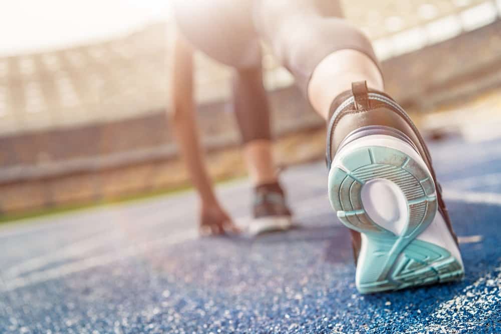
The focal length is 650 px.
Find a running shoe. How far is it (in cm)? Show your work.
Pixel: (387, 194)
Edges: (352, 84), (419, 284)
Size in the image = √((419 − 352)² + (284 − 84)²) = 211 px
Physical size ≈ 19.7 cm
Distance = focal length × physical size / size in the image = 650 × 19.7 / 211 = 60.7 cm
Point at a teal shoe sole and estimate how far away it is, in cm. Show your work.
Pixel: (380, 241)
Edges: (357, 148), (419, 284)
Size in the image = √((419 − 357)² + (284 − 148)²) = 149 px
Physical size ≈ 14.2 cm
Distance = focal length × physical size / size in the image = 650 × 14.2 / 149 = 61.9 cm
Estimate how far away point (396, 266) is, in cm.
64.9
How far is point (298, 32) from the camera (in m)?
0.696
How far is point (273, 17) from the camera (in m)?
0.748
